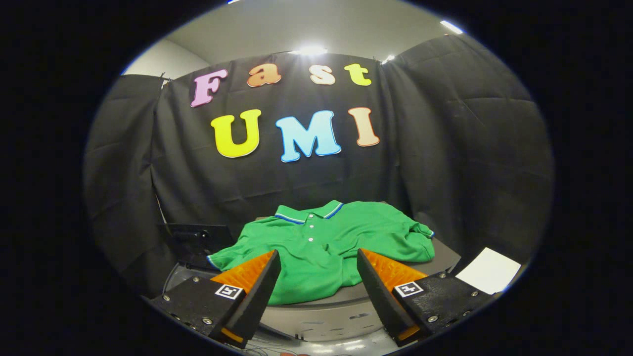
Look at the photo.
Input: Is the gap between the camera and the point at 262,81 smaller than 500mm? (yes/no)
Output: No.
Input: Which of the point at 306,127 or the point at 358,228 is the shorter distance from the camera?
Output: point at 358,228
Input: How far from the camera would you say the point at 280,252 is? I need it in mm.
Output: 249
Input: Can you tell how far the point at 403,181 is from the camera? I need it in mm.
Output: 973
Input: how far away is the point at 380,200 from the camera in this shot
I need it in mm.
Output: 1013
Input: How far off is the point at 396,133 from whoever took this picture? I need it in mm.
Output: 977
